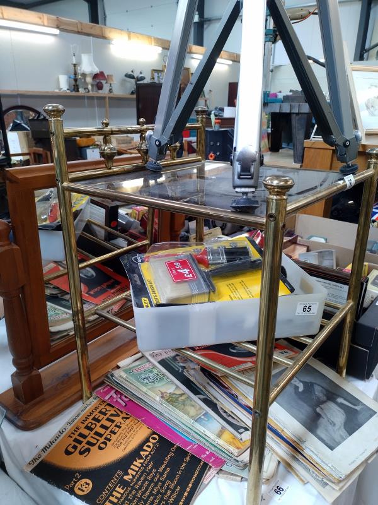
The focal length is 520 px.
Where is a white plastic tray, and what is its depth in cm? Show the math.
Location: (231, 317)
Endpoints: (137, 334), (324, 300)
Span in pixels = √((324 - 137)² + (334 - 300)²) = 190 px
Real span ≈ 30.1 cm
Depth = focal length × real span / span in pixels = 520 × 30.1 / 190 = 82.4 cm
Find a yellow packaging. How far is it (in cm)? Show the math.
Location: (220, 283)
Endpoints: (142, 274), (288, 282)
Span in pixels = √((288 - 142)² + (282 - 274)²) = 146 px
Real span ≈ 23.8 cm
Depth = focal length × real span / span in pixels = 520 × 23.8 / 146 = 84.8 cm
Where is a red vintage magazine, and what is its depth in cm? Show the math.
Location: (237, 355)
Endpoints: (192, 358), (297, 351)
Span in pixels = √((297 - 192)² + (358 - 351)²) = 105 px
Real span ≈ 19.8 cm
Depth = focal length × real span / span in pixels = 520 × 19.8 / 105 = 98.1 cm
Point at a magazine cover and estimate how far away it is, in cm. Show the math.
Location: (183, 425)
Endpoints: (106, 377), (246, 462)
Span in pixels = √((246 - 106)² + (462 - 377)²) = 164 px
Real span ≈ 27.3 cm
Depth = focal length × real span / span in pixels = 520 × 27.3 / 164 = 86.6 cm
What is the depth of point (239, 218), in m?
0.64
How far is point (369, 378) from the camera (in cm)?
101.8
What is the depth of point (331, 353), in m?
1.03
